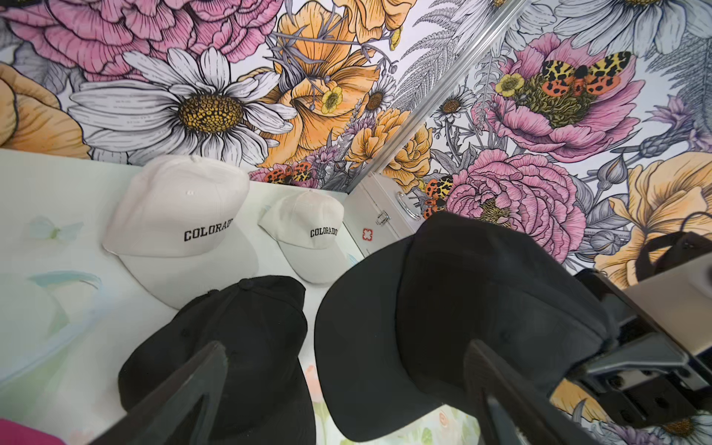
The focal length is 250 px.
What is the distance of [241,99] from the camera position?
18.08 inches

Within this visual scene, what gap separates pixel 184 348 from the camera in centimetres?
21.4

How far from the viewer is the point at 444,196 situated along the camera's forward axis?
0.781 meters

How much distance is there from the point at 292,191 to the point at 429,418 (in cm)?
57.5

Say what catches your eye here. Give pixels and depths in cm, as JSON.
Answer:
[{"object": "held cap", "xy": [461, 308], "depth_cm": 18.6}, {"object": "resting black cap", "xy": [239, 346], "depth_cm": 24.9}]

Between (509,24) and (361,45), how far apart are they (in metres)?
0.474

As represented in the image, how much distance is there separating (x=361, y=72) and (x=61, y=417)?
65.1 centimetres

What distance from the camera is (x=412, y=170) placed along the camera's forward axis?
0.841 metres

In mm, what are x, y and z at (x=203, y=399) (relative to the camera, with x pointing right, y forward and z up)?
(-48, 83, -57)

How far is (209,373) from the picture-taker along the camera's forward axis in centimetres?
8.5

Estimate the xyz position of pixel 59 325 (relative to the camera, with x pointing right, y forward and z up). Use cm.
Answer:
(-29.7, 25.7, -10.7)

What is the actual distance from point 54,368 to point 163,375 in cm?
13.1

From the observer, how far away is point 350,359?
0.682 feet

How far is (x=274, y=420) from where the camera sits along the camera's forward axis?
11.89 inches

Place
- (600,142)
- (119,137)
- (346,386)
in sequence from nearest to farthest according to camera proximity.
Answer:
(346,386) < (119,137) < (600,142)

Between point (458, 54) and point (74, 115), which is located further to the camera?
point (458, 54)

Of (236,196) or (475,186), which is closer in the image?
(236,196)

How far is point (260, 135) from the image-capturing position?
0.546m
